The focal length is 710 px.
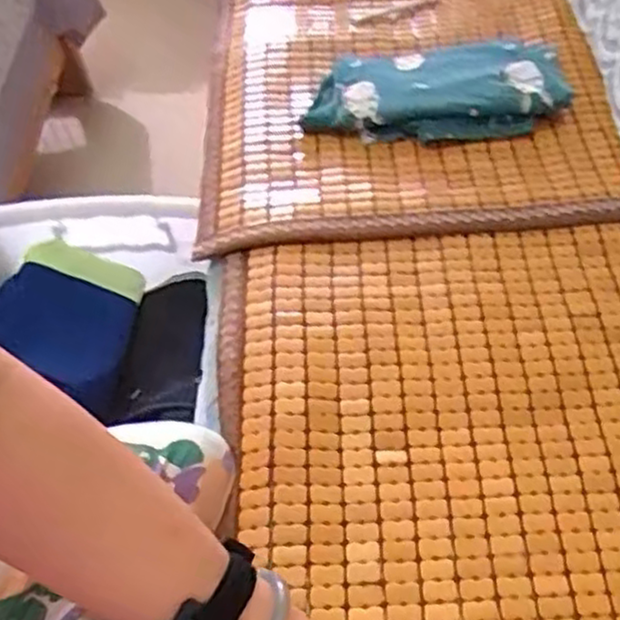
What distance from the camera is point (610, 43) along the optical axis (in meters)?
0.90

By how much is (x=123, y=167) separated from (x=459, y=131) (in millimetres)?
1111

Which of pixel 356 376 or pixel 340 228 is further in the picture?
pixel 340 228

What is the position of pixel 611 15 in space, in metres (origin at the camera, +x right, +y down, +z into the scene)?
(0.376, -0.362, 0.905)

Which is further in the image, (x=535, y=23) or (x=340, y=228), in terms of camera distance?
(x=535, y=23)

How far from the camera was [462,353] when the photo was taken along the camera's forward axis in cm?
66.5

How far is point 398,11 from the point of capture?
1.08 m

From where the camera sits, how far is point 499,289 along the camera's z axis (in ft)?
2.33

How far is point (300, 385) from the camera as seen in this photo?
0.65m

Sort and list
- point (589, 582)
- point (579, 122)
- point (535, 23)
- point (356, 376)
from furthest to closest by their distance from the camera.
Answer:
point (535, 23) → point (579, 122) → point (356, 376) → point (589, 582)

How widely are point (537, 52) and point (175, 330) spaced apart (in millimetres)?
603

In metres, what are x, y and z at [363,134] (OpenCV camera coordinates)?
(0.067, -0.202, 0.882)

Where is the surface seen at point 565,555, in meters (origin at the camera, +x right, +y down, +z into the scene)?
(0.203, 0.195, 0.528)

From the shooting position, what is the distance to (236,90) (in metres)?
0.98

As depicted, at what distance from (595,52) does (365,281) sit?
1.548ft

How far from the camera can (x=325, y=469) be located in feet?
1.98

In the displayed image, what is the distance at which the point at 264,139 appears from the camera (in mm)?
915

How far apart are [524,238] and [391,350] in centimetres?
20.9

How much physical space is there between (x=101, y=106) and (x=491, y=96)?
108.3 cm

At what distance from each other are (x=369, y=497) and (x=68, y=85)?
136.1 cm

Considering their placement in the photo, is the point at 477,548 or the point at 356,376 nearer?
the point at 477,548

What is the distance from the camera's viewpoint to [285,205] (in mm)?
824

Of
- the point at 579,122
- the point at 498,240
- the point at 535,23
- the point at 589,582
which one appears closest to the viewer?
the point at 589,582
